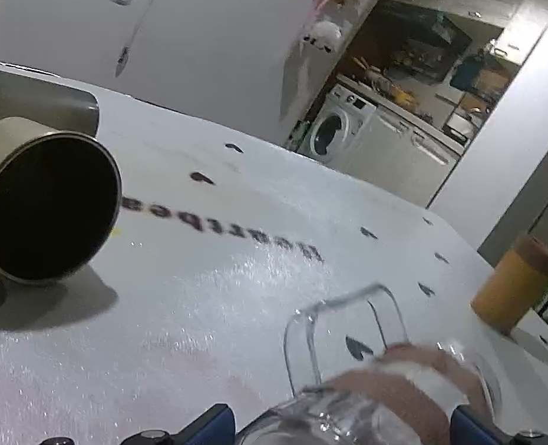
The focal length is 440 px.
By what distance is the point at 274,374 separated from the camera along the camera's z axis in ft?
0.797

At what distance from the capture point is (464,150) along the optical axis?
211.2 cm

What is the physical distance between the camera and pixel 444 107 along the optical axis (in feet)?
9.509

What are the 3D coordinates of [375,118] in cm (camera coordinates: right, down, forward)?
(65.0, -71.3, 283.3)

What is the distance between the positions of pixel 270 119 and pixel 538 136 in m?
1.245

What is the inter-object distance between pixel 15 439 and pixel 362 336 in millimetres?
260

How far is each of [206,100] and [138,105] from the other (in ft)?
2.261

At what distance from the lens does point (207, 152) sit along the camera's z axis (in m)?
0.547

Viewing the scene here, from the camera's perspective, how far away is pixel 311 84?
1.334m

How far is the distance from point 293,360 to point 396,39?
3762 millimetres

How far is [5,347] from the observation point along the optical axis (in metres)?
0.172

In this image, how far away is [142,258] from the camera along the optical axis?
0.942ft

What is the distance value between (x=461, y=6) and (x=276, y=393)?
2.985 meters

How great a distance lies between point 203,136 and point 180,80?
27.32 inches

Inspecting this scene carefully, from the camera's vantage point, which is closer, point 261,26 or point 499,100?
point 261,26

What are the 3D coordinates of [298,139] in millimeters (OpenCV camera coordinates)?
(183, -673, 3529)

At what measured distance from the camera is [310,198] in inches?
22.60

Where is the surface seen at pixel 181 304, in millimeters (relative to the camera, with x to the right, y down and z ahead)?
(-58, 48, 263)

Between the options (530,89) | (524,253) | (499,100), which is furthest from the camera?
(499,100)

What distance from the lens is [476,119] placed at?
2204mm

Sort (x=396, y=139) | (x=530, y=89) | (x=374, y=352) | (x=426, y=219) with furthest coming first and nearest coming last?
(x=396, y=139), (x=530, y=89), (x=426, y=219), (x=374, y=352)

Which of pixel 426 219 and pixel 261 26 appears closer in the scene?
pixel 426 219

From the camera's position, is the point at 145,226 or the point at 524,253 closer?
the point at 145,226
